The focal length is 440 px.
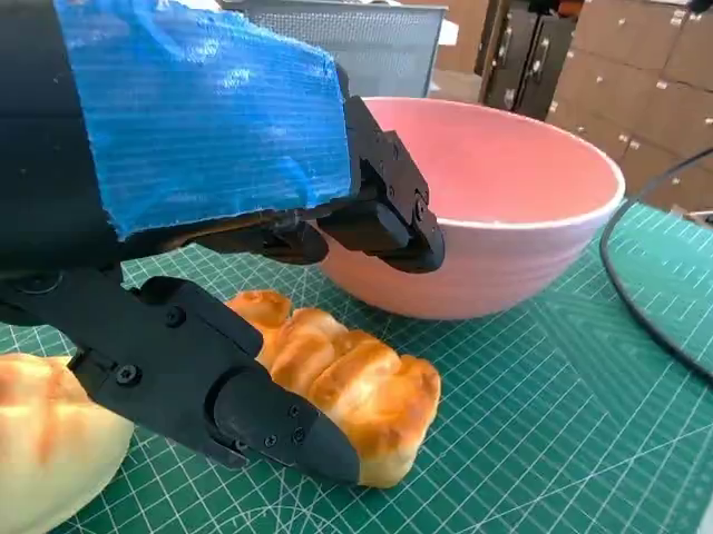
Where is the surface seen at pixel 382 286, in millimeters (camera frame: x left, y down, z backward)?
(-13, 8, -213)

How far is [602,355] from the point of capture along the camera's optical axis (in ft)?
0.831

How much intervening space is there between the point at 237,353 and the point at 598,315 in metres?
0.267

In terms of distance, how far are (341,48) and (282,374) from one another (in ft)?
3.337

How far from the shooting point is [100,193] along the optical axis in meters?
0.053

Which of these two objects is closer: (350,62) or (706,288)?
(706,288)

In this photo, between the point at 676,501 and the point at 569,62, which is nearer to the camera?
the point at 676,501

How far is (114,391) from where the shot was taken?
0.240 ft

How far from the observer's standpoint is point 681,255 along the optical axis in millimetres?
357

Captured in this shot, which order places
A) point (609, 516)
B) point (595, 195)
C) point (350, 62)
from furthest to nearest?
point (350, 62) > point (595, 195) > point (609, 516)

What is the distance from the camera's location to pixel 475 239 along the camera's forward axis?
17.9 centimetres

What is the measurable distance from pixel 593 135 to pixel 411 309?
8.067 ft

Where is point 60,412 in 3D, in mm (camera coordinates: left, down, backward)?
(105, 51, -154)

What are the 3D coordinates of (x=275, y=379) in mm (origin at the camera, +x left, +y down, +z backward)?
(32, 45, -177)

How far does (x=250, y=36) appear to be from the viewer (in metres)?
0.063

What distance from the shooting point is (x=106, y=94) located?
0.170 ft

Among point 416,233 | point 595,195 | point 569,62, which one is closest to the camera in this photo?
point 416,233

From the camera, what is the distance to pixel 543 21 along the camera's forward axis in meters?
2.606

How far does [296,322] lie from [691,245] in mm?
362

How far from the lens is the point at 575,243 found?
19.6 cm

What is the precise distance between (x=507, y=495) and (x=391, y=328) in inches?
4.24

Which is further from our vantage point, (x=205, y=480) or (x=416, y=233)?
(x=205, y=480)

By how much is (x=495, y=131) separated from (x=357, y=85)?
843mm
